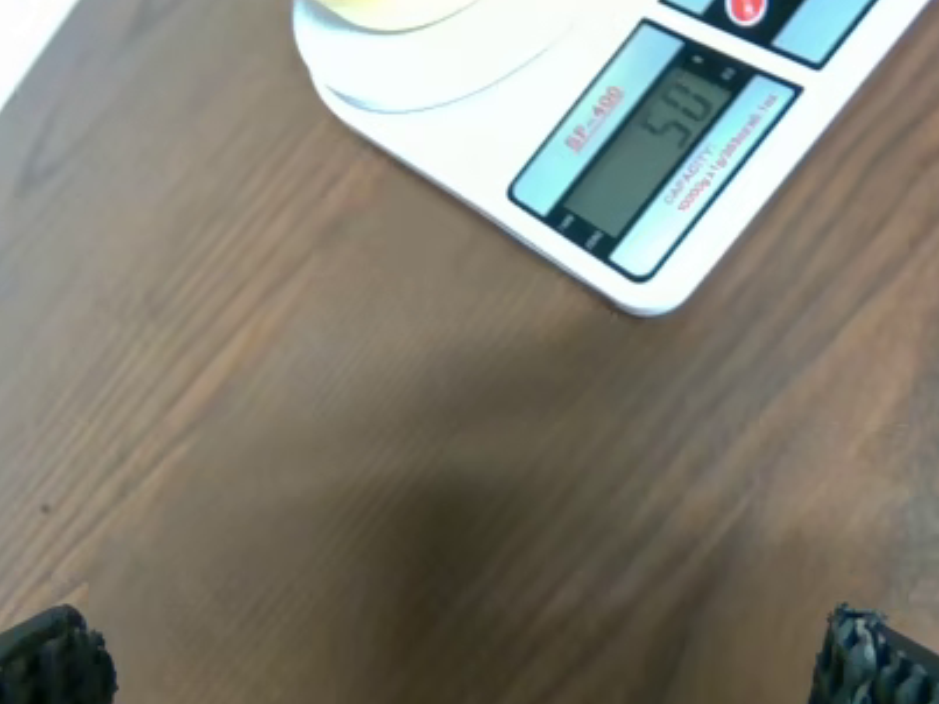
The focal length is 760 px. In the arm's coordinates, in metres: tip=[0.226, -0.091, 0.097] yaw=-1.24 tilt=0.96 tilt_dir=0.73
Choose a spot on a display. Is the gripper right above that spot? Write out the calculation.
Display: pixel (660, 138)
Spot straight below the gripper: (680, 691)
Gap right in the image ≈ 0.016 m (measured in the arm's xy plane; from this camera angle, the point appears left of the landing spot)
Gap up in the image ≈ 0.147 m
Image right, in the arm's axes = (cos(yaw), sin(yaw)) = (cos(-1.24), sin(-1.24)) = (0.325, -0.946)
Image up, in the arm's axes = (-sin(yaw), cos(yaw)) = (0.946, 0.325)
Move = gap right * image right + gap up * image up = 0.016 * (0.325, -0.946) + 0.147 * (0.946, 0.325) = (0.144, 0.033) m
Target = tip + move = (0.226, -0.091) + (0.144, 0.033) = (0.370, -0.058) m
Distance to move = sqrt(0.144^2 + 0.033^2) = 0.148 m
Lined up (within 0.02 m)? 0.148 >= 0.02, so no
